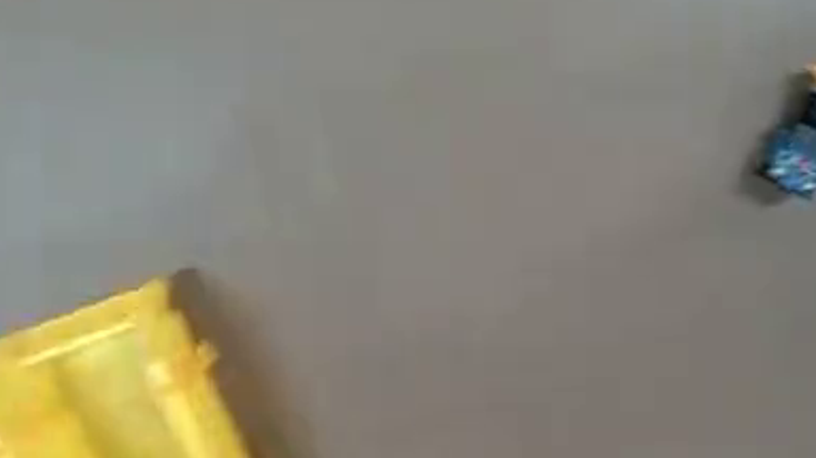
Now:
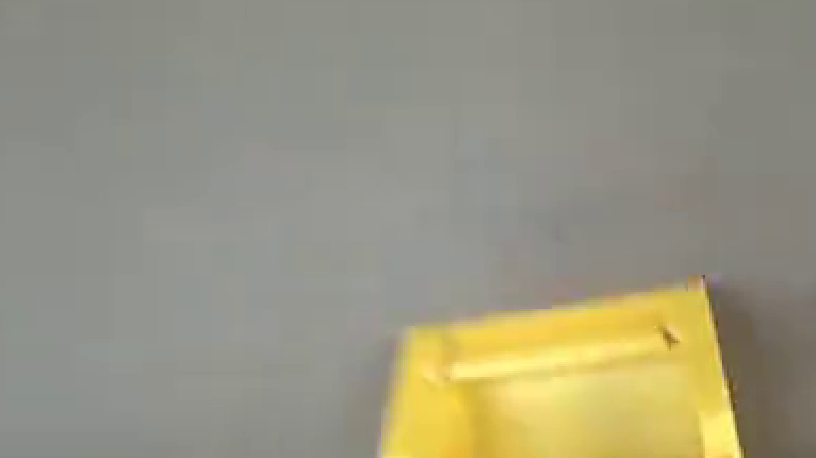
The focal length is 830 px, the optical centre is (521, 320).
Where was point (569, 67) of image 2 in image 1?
[44, 148]
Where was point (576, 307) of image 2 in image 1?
[99, 299]
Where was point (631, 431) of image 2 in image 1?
[154, 367]
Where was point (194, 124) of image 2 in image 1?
out of view
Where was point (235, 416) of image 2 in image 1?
out of view
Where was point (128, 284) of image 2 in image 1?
out of view
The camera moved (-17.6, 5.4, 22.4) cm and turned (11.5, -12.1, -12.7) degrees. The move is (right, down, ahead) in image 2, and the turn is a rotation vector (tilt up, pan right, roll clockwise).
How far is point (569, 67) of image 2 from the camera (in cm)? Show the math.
In image 1: (44, 148)
Lens distortion: small
With the camera's turn undone = (44, 148) rotated by (-11.5, 12.1, 12.7) degrees = (289, 253)
Disparity in x = 289 − 569 = -280 px
Pixels from centre = 289 − 521 = -232 px
Depth = (focal length × move right − pixels from centre × move ahead) ÷ disparity = (830 × (-17.6) − (-232) × 22.4) ÷ (-280) = (-14608 − (-5196.8)) ÷ (-280) = -9411.2 ÷ (-280) = 33.6 cm
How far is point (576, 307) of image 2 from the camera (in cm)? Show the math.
In image 1: (99, 299)
Lens distortion: small
With the camera's turn undone = (99, 299) rotated by (-11.5, 12.1, 12.7) degrees = (294, 394)
Disparity in x = 294 − 576 = -282 px
Pixels from centre = 294 − 521 = -227 px
Depth = (focal length × move right − pixels from centre × move ahead) ÷ disparity = (830 × (-17.6) − (-227) × 22.4) ÷ (-282) = (-14608 − (-5084.8)) ÷ (-282) = -9523.2 ÷ (-282) = 33.8 cm
